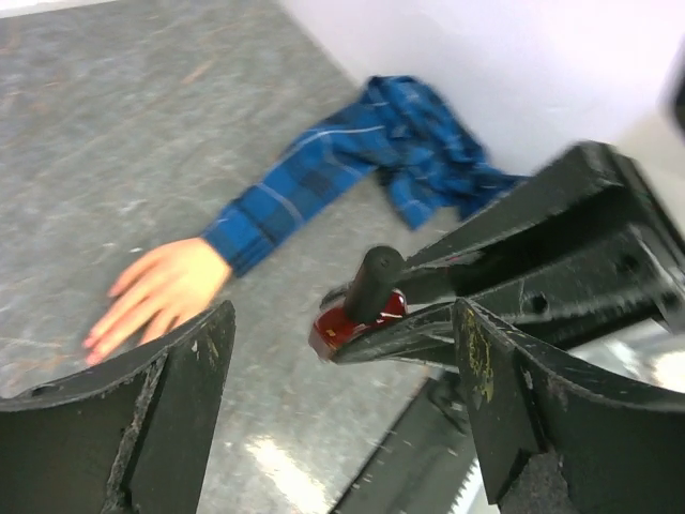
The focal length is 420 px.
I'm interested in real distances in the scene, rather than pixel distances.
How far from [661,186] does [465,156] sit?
29.6 centimetres

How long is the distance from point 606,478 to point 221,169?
564 mm

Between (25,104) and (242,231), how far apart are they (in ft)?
0.981

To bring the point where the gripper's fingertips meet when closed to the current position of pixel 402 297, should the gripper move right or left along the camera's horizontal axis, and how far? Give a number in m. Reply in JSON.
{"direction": "right", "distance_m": 0.024}

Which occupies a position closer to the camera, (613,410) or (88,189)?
(613,410)

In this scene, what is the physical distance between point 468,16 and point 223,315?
0.685 meters

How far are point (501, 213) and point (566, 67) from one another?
572 millimetres

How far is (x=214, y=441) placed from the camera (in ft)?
1.375

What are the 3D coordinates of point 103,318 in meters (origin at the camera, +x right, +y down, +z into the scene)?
(-0.241, 0.059, 0.408)

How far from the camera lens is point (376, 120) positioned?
0.644 m

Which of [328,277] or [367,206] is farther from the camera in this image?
[367,206]

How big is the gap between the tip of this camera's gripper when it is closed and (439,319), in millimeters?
42

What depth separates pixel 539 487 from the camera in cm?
8.5

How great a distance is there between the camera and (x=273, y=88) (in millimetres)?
674

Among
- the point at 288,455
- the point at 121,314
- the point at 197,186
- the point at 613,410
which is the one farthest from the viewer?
the point at 197,186

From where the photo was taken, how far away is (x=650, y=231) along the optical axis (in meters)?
0.141

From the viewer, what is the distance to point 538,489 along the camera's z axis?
85 mm

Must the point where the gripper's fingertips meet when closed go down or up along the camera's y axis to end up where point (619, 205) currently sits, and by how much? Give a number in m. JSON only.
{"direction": "up", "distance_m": 0.038}

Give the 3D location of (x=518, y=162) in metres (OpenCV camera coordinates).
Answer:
(0.298, -0.168, 0.731)

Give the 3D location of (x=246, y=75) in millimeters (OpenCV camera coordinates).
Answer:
(-162, -290, 662)

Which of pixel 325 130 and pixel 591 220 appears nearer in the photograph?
pixel 591 220

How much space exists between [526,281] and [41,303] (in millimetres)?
445

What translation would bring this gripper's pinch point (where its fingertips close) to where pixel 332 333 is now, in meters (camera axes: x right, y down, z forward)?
(-0.005, 0.011, 0.017)

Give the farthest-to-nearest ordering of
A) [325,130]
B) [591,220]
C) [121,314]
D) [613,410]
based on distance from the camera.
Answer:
[325,130] → [121,314] → [591,220] → [613,410]

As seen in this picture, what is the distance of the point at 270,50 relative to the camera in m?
0.712

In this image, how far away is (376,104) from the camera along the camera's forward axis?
2.079 feet

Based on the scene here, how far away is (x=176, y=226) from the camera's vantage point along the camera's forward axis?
1.644 ft
